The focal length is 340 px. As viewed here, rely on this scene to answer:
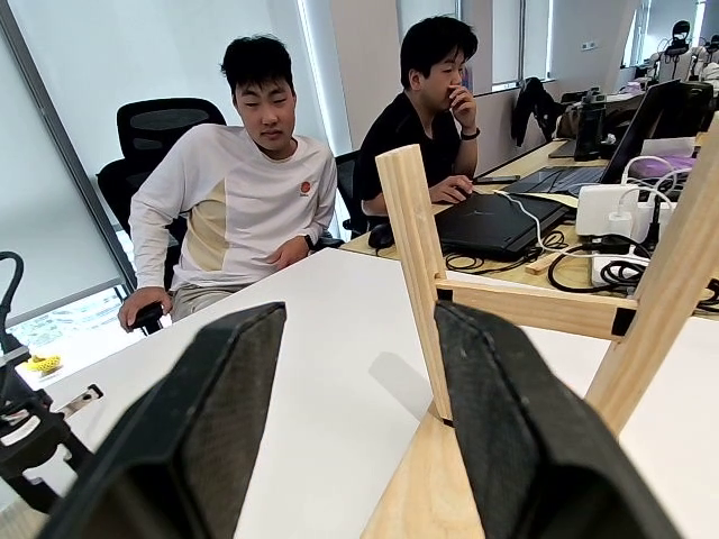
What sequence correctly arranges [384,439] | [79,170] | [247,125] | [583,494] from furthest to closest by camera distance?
[79,170]
[247,125]
[384,439]
[583,494]

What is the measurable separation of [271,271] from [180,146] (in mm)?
420

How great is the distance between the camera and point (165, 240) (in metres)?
1.004

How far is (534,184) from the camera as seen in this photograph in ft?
3.060

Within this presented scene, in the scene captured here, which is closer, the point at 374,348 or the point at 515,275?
the point at 374,348

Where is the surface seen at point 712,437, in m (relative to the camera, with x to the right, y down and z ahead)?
(0.273, 0.114, 0.258)

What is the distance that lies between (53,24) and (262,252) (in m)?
0.997

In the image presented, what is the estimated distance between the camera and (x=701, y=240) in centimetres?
15.2

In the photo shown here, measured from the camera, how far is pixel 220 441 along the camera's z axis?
0.206ft

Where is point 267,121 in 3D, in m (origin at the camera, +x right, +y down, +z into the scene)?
(-0.230, -0.423, 0.859)

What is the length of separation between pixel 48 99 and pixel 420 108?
1.184 m

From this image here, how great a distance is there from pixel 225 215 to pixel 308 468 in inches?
33.42

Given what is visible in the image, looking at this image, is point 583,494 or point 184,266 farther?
point 184,266

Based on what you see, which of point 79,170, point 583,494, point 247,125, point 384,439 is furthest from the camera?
point 79,170

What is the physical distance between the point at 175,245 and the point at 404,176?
3.592 feet

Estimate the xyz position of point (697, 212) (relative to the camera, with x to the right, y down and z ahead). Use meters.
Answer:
(0.151, -0.034, 0.151)

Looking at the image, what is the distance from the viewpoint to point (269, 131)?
885 millimetres

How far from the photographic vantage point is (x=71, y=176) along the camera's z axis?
3.797ft

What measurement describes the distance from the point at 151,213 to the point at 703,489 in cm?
118.0

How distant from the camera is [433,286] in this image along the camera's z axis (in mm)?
247

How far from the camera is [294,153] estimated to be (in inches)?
40.17

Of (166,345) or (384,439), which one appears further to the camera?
(166,345)

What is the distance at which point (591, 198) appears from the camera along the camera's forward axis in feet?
1.751
